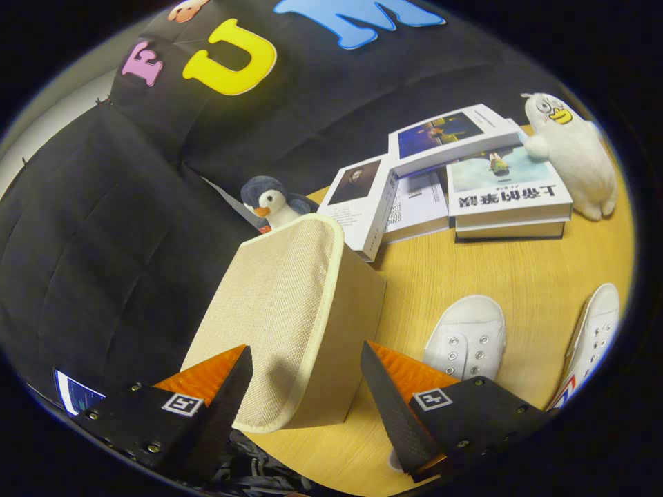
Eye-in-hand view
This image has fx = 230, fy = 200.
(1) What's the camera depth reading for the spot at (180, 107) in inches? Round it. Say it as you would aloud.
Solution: twenty-four inches
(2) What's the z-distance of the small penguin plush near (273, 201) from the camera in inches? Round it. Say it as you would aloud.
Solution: eighteen inches
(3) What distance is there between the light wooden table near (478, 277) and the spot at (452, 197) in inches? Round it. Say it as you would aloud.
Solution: five inches
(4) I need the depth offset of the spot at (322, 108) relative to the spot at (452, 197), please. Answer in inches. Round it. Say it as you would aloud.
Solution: eleven inches
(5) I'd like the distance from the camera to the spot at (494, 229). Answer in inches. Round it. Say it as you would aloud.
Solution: nine inches
